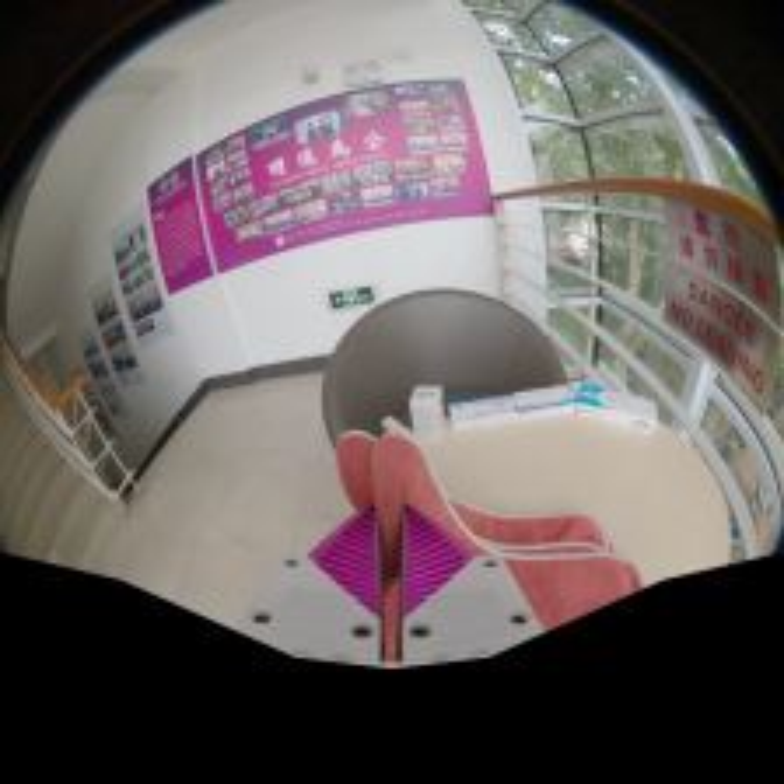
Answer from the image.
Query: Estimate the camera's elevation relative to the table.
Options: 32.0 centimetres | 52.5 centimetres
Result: 32.0 centimetres
